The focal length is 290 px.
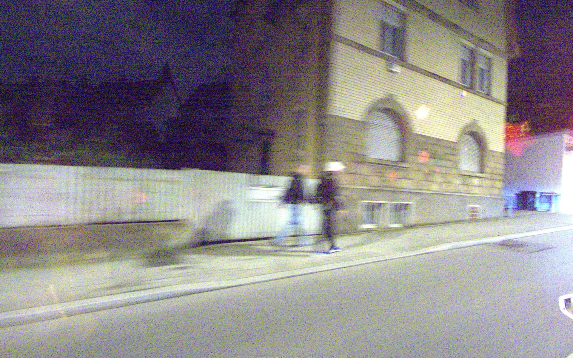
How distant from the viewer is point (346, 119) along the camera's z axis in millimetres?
7984

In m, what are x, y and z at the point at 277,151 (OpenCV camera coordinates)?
(-0.36, -0.98, 10.13)

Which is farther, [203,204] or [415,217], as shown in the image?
[415,217]

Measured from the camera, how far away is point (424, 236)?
738 centimetres

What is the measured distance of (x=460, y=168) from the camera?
10849 mm

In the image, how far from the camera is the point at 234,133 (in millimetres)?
14346

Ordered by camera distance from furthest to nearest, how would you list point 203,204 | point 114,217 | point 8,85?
point 8,85
point 203,204
point 114,217

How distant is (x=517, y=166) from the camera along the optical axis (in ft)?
58.9

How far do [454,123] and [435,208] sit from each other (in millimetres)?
3191

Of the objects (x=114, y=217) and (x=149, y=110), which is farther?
(x=149, y=110)

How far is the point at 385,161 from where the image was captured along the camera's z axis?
8810mm

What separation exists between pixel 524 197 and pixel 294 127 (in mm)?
15211

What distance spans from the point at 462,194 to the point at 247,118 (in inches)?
350

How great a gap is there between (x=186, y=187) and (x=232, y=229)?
1.33m

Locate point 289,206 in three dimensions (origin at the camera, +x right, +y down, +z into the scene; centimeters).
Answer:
(0, 49, 592)

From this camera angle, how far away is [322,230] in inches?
220

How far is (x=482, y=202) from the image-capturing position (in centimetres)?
1162

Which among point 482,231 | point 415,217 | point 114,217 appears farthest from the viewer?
point 415,217

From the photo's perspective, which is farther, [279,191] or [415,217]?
[415,217]

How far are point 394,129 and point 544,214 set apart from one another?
9.16 m

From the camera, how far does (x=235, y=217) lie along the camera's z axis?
21.4 ft

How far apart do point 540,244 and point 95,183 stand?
386 inches

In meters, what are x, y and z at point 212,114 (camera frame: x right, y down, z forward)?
(-8.72, -7.37, 33.80)
